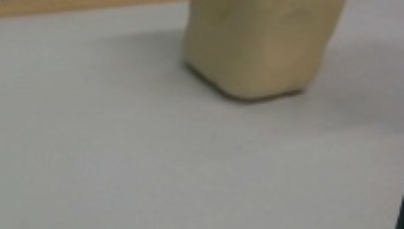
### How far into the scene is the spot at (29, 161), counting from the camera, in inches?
9.8 in.

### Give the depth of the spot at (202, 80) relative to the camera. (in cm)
37.0 cm.

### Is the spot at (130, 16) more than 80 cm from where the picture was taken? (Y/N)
N.

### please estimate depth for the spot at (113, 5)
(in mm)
527 mm.

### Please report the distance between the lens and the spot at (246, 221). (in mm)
247 mm.

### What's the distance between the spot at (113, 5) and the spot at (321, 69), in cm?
23.4 cm.

